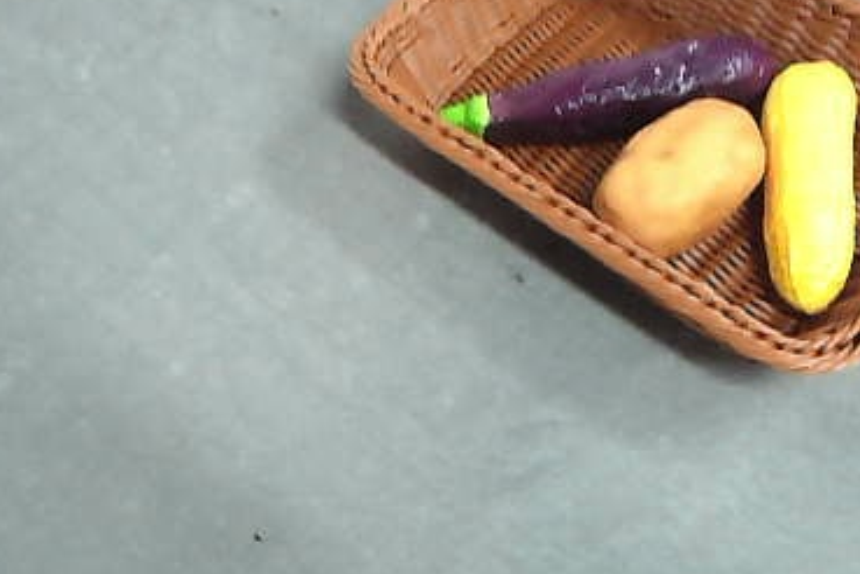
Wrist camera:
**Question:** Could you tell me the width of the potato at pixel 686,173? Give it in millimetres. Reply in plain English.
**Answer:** The potato at pixel 686,173 has a width of 56 millimetres.

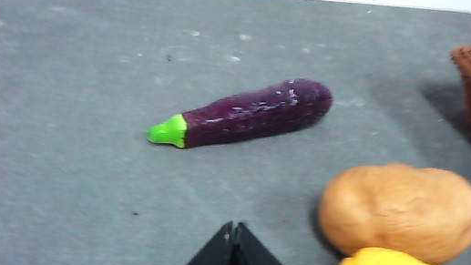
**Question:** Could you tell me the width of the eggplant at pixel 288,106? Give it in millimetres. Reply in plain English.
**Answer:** The eggplant at pixel 288,106 has a width of 38 millimetres.

